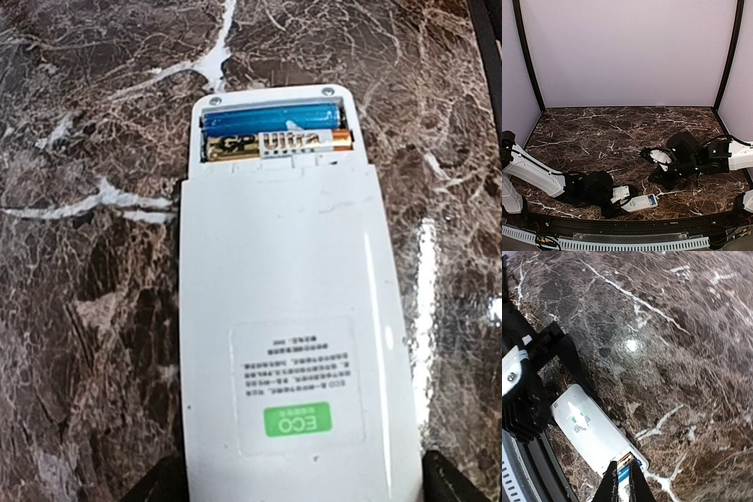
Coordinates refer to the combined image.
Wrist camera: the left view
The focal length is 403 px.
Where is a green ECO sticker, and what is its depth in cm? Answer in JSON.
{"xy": [295, 420], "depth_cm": 8.5}
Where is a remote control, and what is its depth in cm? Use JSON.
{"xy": [290, 332], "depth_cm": 9.2}
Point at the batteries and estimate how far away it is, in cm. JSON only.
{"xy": [273, 138], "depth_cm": 11.4}
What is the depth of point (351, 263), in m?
0.098
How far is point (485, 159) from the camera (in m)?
0.127
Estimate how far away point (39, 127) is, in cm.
13.8
